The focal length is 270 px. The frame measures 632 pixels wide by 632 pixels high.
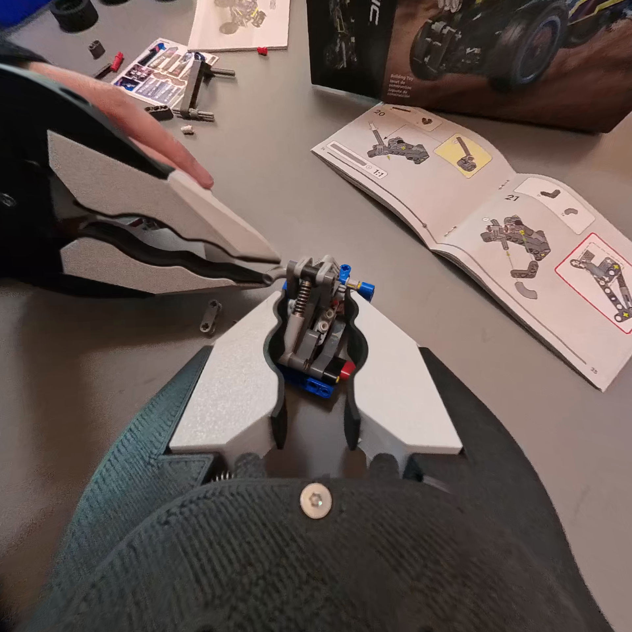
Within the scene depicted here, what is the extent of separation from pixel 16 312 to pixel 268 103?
0.269 m

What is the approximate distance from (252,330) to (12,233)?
11.9 cm

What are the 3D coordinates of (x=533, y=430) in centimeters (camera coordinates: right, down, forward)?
(12.8, 6.8, 15.6)

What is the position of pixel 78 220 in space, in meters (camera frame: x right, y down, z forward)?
(-0.116, -0.046, 0.129)

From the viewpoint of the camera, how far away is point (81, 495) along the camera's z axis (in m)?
0.154

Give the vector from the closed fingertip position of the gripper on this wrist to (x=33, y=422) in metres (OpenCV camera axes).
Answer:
(-0.179, 0.082, 0.015)

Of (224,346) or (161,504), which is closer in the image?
(161,504)

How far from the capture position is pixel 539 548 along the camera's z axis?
0.154ft

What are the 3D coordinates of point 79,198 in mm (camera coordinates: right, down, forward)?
(-101, -50, 113)

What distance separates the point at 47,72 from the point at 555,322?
0.301 metres

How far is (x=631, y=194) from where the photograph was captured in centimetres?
20.5

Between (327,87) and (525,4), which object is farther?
(327,87)

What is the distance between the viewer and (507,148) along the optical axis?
0.223 meters

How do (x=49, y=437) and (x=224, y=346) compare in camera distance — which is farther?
(x=49, y=437)

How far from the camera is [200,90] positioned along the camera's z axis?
0.259m

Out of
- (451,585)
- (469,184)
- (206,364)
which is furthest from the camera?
(469,184)

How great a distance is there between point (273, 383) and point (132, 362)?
5.87 inches

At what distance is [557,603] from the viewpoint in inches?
1.54

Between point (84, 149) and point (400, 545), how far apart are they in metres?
0.158

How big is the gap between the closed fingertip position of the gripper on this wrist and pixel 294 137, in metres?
0.168

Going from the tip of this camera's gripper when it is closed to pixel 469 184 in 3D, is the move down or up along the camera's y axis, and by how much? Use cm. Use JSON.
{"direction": "up", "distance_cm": 8.7}

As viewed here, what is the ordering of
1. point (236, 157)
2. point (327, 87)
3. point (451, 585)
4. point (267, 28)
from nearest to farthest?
point (451, 585)
point (236, 157)
point (327, 87)
point (267, 28)

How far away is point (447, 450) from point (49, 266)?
0.602 feet

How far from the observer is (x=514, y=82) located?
203 millimetres

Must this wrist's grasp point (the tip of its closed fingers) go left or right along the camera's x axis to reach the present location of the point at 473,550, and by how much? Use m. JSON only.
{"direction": "right", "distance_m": 0.026}

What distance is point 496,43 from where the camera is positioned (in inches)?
7.35

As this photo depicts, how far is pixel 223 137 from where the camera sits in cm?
23.9
